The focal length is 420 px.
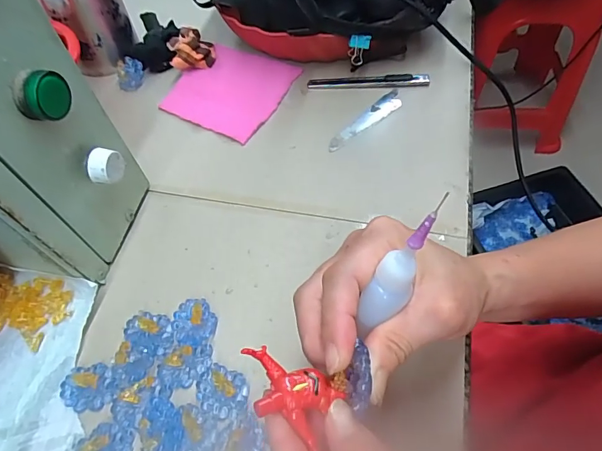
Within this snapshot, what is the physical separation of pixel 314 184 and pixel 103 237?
0.179 metres

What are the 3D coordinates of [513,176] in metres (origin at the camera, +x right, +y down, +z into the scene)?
(0.708, -0.163, 1.413)

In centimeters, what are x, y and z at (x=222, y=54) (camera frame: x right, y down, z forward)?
(-8.9, -19.3, 47.7)

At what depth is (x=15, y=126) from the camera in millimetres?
239

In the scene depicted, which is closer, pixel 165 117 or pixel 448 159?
pixel 448 159

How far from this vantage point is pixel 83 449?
263mm

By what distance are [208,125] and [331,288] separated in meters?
0.283

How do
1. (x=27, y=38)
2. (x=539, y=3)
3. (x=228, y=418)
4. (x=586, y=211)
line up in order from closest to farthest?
(x=27, y=38) → (x=228, y=418) → (x=539, y=3) → (x=586, y=211)

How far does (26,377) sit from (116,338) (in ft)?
0.195

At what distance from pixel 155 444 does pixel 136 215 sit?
0.607ft

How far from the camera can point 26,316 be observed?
0.302 meters

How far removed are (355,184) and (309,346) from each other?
0.200 m

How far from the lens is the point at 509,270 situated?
0.253m

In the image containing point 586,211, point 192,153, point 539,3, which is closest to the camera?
point 192,153

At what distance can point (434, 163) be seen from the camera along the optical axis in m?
0.383

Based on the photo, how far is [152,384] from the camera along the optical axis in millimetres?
287

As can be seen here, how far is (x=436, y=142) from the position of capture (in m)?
0.399

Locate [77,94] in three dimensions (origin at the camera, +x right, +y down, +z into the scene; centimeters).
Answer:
(-15.0, -8.8, 28.3)

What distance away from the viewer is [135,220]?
36.6cm

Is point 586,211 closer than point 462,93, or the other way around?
point 462,93

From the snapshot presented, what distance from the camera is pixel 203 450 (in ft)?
0.872

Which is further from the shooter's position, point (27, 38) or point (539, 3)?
point (539, 3)

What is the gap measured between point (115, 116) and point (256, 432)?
345 mm
